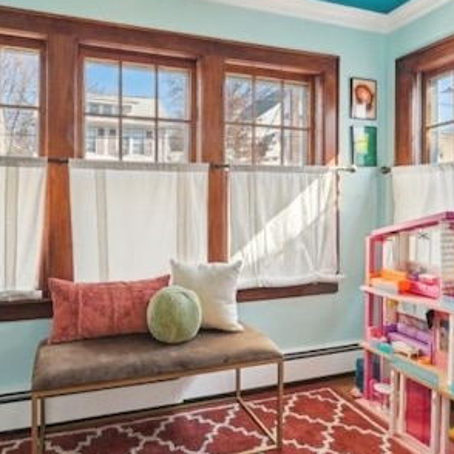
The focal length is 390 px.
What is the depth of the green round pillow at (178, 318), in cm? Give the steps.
Edges: (174, 284), (174, 344)
Physical size ≈ 30.5 cm
Size in pixels = 344 − 284 = 60 px
Distance from the camera = focal length × physical size / size in pixels = 390 × 30.5 / 60 = 198.2 cm
